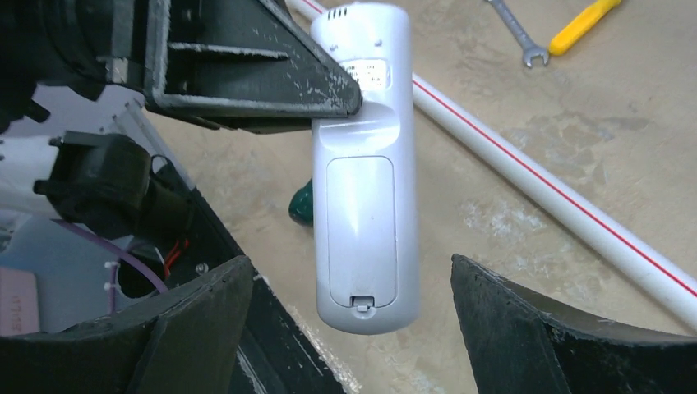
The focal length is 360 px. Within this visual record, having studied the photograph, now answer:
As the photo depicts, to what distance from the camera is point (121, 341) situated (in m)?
0.064

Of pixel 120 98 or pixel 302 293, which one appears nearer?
pixel 302 293

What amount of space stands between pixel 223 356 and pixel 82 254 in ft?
1.603

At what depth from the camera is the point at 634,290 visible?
252mm

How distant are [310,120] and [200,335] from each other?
0.346 feet

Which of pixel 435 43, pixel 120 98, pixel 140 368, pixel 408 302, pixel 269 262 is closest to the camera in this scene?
pixel 140 368

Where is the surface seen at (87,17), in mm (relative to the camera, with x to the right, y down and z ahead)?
(-124, -85, 163)

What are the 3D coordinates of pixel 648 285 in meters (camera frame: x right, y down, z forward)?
(0.197, 0.056, 0.237)

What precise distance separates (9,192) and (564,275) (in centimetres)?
45.2

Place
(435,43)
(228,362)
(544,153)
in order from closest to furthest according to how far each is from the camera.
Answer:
(228,362) < (544,153) < (435,43)

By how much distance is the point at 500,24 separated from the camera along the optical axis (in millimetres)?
391

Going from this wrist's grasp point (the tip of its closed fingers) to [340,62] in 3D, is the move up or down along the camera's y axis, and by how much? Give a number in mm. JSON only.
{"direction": "up", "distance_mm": 83}

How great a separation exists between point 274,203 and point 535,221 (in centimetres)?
26.2

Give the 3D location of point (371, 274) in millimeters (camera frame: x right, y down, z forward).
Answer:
(6, 28, 137)

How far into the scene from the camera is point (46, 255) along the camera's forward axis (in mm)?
504

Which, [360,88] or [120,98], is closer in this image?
[360,88]

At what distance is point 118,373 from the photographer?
0.064 metres

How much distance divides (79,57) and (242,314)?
154 millimetres

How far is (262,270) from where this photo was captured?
1.207ft

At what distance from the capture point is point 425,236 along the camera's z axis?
0.323m

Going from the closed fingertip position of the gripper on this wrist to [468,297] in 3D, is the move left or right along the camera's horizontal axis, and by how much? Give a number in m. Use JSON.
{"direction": "right", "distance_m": 0.041}

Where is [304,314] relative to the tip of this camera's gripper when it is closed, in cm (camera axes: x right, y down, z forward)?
(-4.5, 7.9, 18.4)

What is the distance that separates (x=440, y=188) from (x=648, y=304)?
0.175 m

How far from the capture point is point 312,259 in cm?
35.3

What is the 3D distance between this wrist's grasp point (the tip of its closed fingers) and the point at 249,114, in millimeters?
76

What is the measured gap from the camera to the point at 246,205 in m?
0.412

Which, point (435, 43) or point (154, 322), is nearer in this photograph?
point (154, 322)
